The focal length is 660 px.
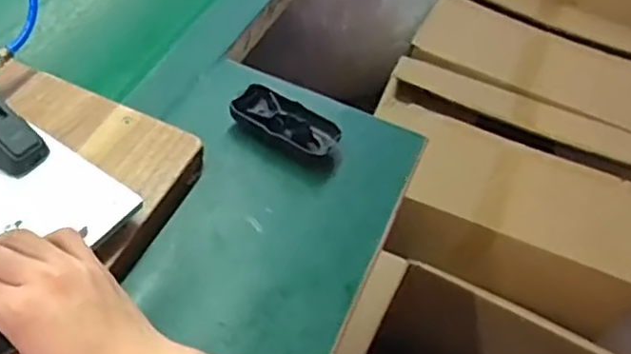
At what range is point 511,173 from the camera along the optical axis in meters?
1.142

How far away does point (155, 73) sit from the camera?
69.4 centimetres

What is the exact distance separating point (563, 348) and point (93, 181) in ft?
2.637

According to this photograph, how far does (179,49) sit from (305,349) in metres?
0.376

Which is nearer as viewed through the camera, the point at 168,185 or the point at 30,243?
the point at 30,243

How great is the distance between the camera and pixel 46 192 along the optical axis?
513 mm

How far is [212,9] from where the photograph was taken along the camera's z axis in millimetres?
803

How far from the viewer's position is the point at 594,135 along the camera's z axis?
1388 millimetres

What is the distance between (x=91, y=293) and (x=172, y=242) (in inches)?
7.53

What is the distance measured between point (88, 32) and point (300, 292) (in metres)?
0.396

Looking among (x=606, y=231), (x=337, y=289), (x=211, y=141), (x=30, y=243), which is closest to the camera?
(x=30, y=243)

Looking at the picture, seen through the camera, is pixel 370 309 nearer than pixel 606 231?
Yes

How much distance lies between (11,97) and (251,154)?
0.783 ft

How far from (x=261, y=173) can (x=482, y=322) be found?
58.8 cm

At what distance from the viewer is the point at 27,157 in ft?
1.704

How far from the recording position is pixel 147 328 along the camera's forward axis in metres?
0.383

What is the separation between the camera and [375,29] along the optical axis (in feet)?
4.847

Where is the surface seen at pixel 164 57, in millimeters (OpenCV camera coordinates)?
(-170, -133, 717)

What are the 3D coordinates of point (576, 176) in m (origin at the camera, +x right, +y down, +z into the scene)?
(0.428, -0.001, 1.157)

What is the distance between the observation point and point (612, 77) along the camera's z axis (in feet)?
4.360

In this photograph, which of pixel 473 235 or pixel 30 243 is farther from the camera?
pixel 473 235

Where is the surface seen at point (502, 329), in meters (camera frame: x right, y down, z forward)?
(0.286, 0.238, 1.072)

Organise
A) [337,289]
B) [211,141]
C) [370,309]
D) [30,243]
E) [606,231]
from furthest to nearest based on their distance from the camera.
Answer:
[606,231], [370,309], [211,141], [337,289], [30,243]
